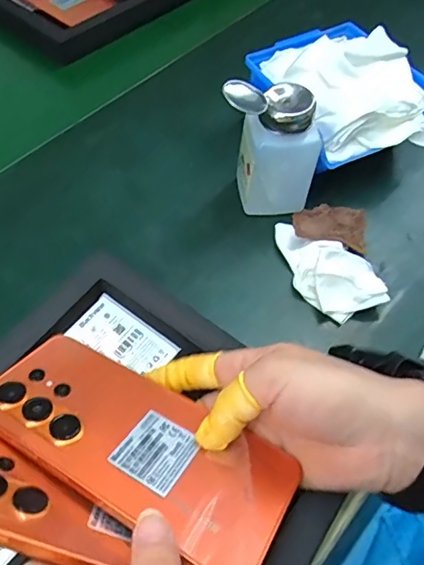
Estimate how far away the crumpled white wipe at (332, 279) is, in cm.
38.6
